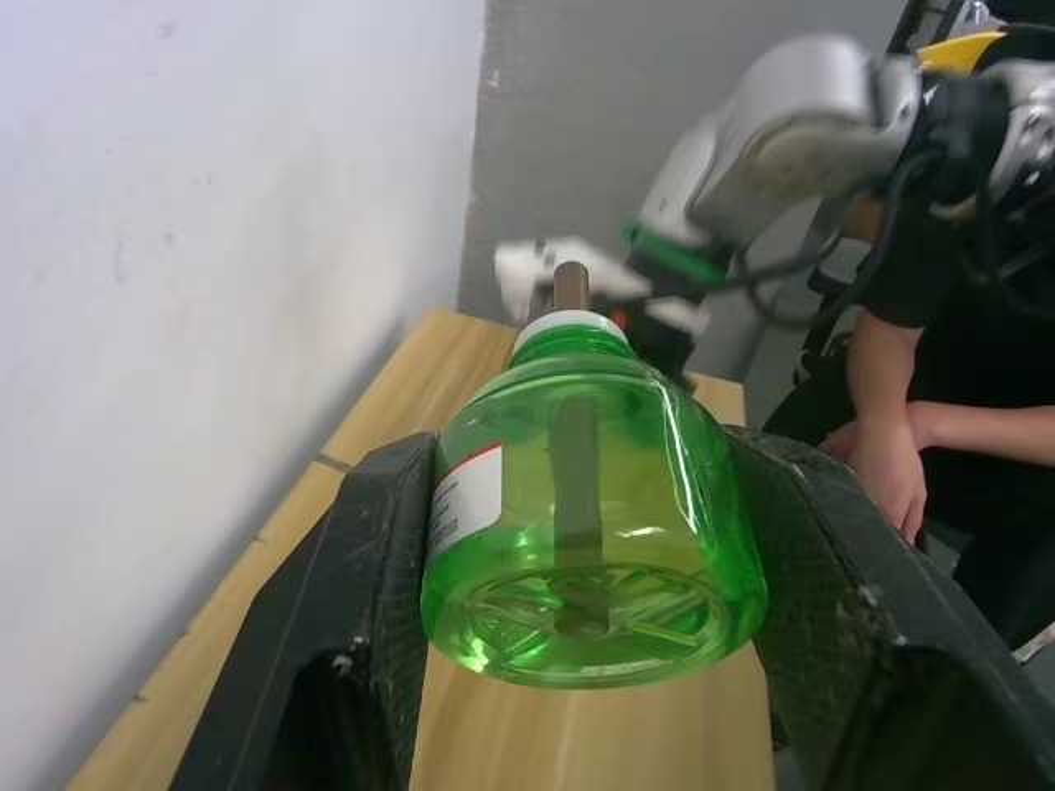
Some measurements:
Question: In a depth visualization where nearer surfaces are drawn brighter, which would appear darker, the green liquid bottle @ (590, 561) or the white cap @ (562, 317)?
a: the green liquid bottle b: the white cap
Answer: b: the white cap

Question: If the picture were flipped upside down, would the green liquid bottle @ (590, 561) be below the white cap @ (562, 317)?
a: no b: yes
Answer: a: no

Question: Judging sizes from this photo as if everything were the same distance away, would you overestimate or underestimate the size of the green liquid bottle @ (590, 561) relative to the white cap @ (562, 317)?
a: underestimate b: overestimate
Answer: b: overestimate

